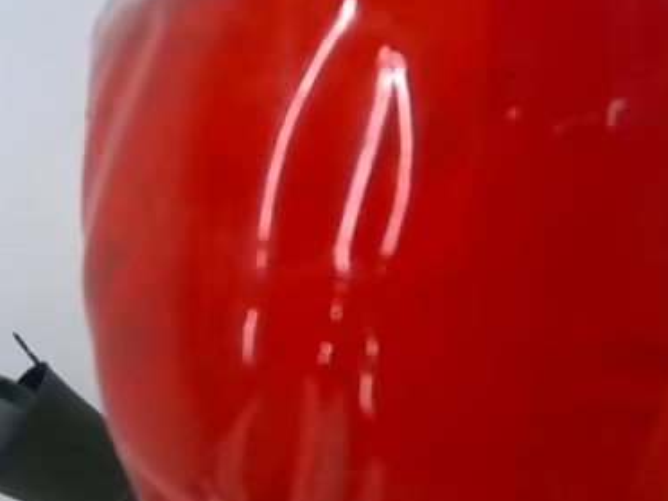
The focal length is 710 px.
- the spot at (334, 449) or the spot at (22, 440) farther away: the spot at (22, 440)
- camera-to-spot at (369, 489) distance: 4 in
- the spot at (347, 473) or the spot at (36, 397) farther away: the spot at (36, 397)
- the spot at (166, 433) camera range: 5 in
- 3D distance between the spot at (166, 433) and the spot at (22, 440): 13 in
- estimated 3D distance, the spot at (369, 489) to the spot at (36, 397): 14 in
